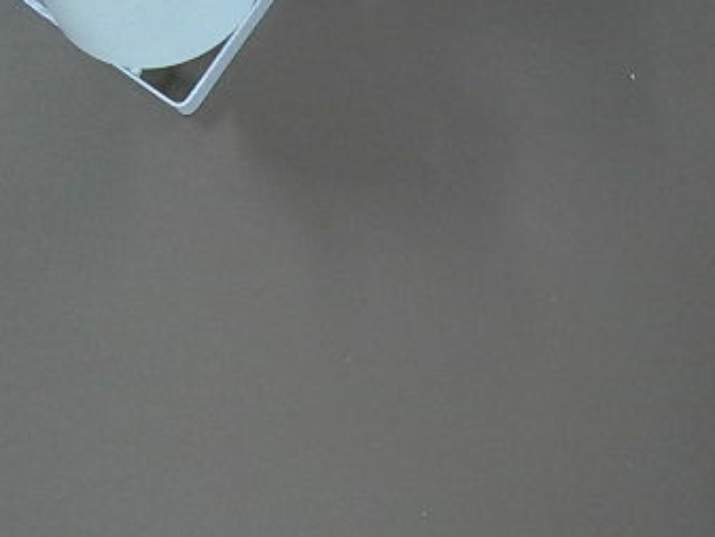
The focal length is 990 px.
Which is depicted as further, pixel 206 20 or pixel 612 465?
pixel 612 465

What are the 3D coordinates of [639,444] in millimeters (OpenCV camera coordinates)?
(117, 73, 401)

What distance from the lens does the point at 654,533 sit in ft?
1.307

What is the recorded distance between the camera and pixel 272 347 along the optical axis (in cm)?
41.1

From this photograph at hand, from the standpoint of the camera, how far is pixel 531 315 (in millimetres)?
406

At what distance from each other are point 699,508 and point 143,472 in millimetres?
230

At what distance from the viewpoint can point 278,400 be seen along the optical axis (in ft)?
1.345

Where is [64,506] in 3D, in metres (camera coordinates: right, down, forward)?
(-0.121, 0.098, 0.412)

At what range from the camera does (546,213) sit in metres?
0.408

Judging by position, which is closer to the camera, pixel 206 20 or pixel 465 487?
pixel 206 20

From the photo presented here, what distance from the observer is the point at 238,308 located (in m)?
0.413

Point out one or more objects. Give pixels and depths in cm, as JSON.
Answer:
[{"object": "cup rack", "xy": [187, 107], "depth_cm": 41.3}]

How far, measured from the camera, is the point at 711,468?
39.8 cm

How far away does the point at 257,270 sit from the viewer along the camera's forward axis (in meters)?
0.413

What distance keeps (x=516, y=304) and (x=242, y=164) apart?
128 millimetres

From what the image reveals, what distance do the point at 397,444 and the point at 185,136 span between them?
0.509ft

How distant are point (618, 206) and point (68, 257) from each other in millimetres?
229
